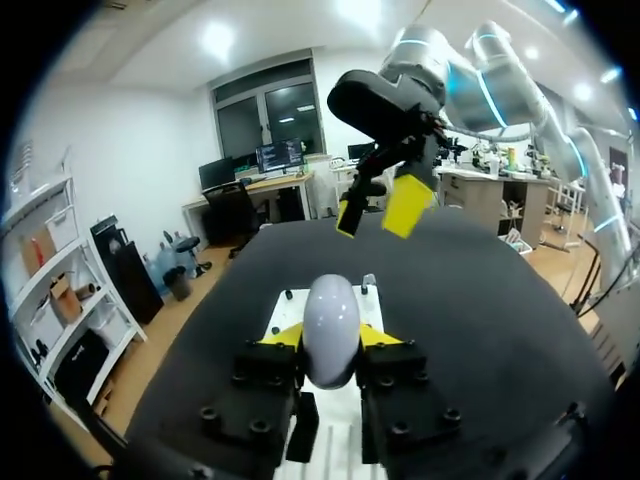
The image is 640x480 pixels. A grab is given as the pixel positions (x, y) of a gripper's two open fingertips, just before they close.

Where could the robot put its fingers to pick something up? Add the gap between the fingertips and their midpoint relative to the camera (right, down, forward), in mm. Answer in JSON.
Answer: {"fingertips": [[350, 295], [384, 283]], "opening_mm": 58, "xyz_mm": [59, 69, 311]}

